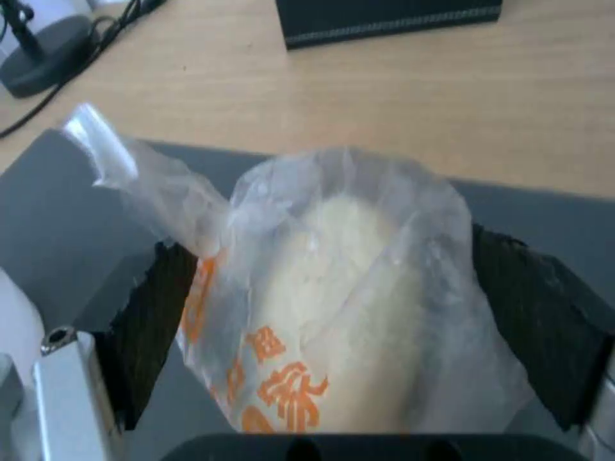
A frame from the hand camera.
What is the depth separation between the spot at <435, 132> and the spot at <85, 199>, the farther of the two? Roughly is fine. Write numbers in words. six centimetres
How far back from the lens is the spot at <29, 102>? Roughly is fine. Write numbers in words. forty-five centimetres
what depth is the spot at <93, 68> at
Roughly is fine. Write numbers in words. forty-five centimetres
Which one is more distant from the lens: the spot at <195, 18> or the spot at <82, 227>? the spot at <195, 18>
What's the range from the camera to the spot at <139, 68>? Roughly is fine. Write numbers in words. forty-two centimetres
how far is it the spot at <29, 102> to the spot at <195, 18>
Roughly is fine. Write numbers in words. twenty-six centimetres
